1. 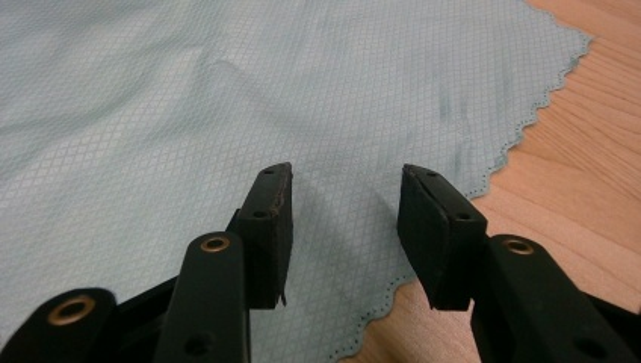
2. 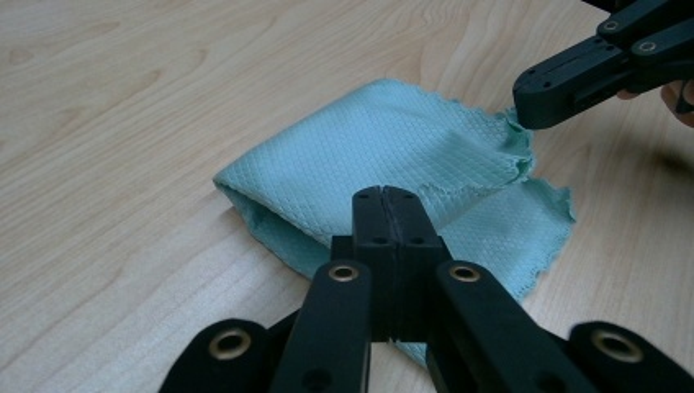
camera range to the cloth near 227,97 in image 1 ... 135 millimetres.
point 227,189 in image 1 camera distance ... 116 millimetres.
